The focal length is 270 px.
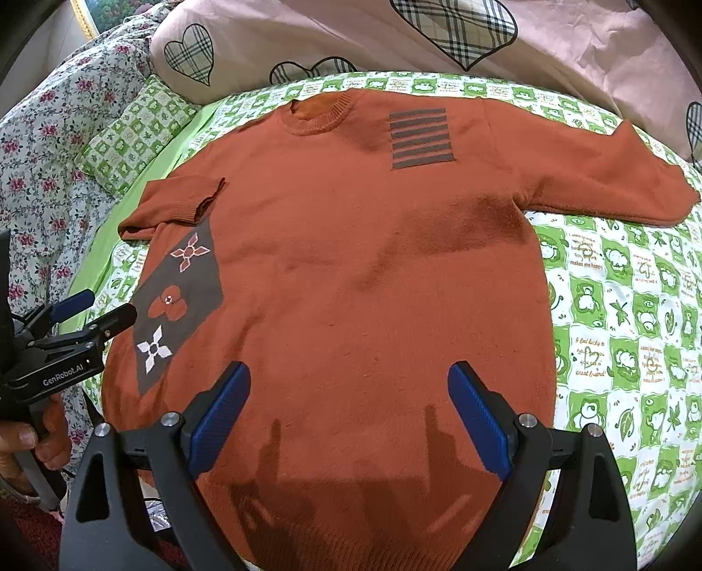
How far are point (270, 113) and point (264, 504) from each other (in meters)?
0.513

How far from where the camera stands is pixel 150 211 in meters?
0.352

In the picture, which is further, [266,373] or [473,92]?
[473,92]

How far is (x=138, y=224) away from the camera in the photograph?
0.359m

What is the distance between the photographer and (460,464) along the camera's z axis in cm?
13.0

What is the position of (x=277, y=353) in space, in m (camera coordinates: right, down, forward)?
(-0.056, 0.051, 0.208)

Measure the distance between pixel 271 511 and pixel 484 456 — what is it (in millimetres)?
165

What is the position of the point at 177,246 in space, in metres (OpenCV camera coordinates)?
(-0.232, -0.060, 0.311)

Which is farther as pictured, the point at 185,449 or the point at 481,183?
the point at 481,183

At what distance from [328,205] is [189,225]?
20.8 cm

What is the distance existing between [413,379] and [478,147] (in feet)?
0.734

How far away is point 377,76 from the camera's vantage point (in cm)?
33.6

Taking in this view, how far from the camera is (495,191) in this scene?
195 millimetres

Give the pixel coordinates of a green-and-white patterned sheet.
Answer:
[623, 334]

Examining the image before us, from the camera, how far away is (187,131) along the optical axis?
521 mm

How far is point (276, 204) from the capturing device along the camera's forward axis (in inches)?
11.08

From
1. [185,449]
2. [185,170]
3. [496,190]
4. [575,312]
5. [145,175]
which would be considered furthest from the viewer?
[145,175]

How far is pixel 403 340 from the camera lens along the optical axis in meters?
0.182
